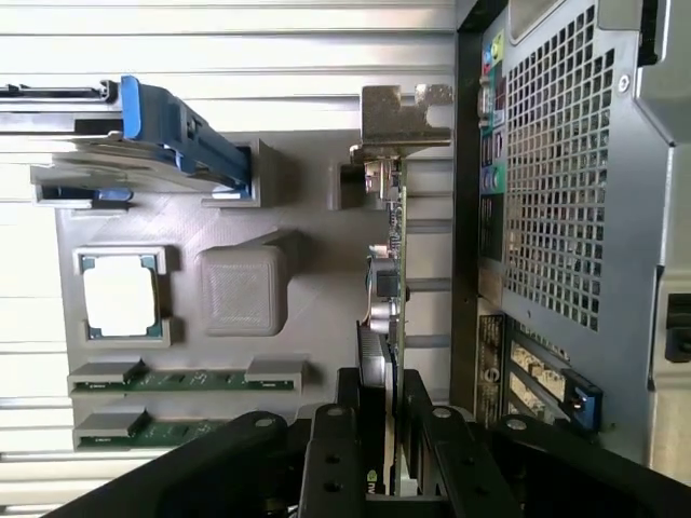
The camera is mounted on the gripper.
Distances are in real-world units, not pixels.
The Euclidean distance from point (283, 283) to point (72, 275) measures 204 mm.
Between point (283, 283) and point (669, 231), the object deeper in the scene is point (283, 283).
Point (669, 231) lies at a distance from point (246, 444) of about 123 mm.
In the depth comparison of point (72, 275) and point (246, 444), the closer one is point (246, 444).
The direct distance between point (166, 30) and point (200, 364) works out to 220 mm.
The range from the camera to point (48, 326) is 291 mm.
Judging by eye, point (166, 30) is 269 mm from the camera.
